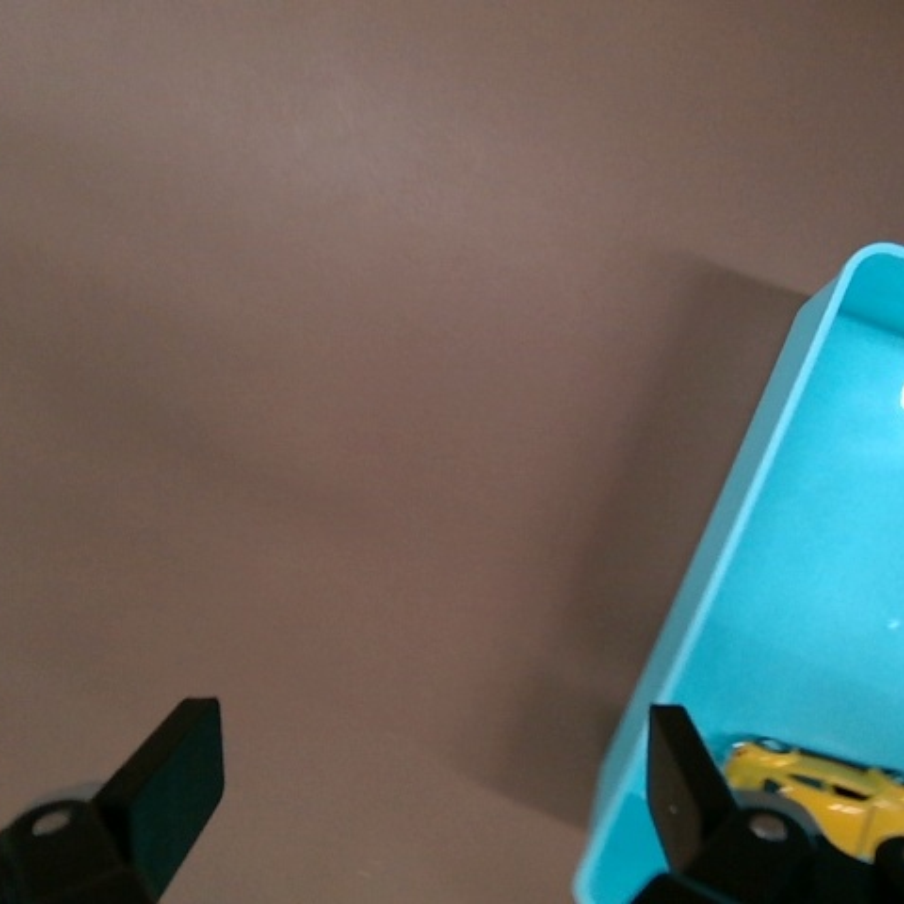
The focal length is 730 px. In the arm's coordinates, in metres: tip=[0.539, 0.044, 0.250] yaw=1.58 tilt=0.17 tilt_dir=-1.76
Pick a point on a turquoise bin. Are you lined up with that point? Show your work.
Turquoise bin: pixel (880, 607)
Where the gripper would land: (540, 522)
Offset right in the picture ≈ 0.183 m
Offset up in the picture ≈ -0.044 m
Picture right, in the arm's axes = (cos(yaw), sin(yaw)) = (cos(1.58), sin(1.58)) = (-0.009, 1.000)
Picture up, in the arm's axes = (-sin(yaw), cos(yaw)) = (-1.000, -0.009)
Move = offset right · picture right + offset up · picture up = 0.183 · (-0.009, 1.000) + (-0.044) · (-1.000, -0.009) = (0.042, 0.183) m
New position = tip + move = (0.539, 0.044) + (0.042, 0.183) = (0.581, 0.227) m
Distance to move = √(0.042² + 0.183²) = 0.188 m
Lined up (within 0.02 m)? 0.188 ≥ 0.02, so no
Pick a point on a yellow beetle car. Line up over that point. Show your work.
Yellow beetle car: pixel (863, 805)
Where the gripper would land: (540, 522)
Offset right in the picture ≈ 0.167 m
Offset up in the picture ≈ -0.139 m
Picture right, in the arm's axes = (cos(yaw), sin(yaw)) = (cos(1.58), sin(1.58)) = (-0.009, 1.000)
Picture up, in the arm's axes = (-sin(yaw), cos(yaw)) = (-1.000, -0.009)
Move = offset right · picture right + offset up · picture up = 0.167 · (-0.009, 1.000) + (-0.139) · (-1.000, -0.009) = (0.137, 0.168) m
New position = tip + move = (0.539, 0.044) + (0.137, 0.168) = (0.676, 0.212) m
Distance to move = √(0.137² + 0.168²) = 0.217 m
Lined up before the move (within 0.02 m)? 0.217 ≥ 0.02, so no
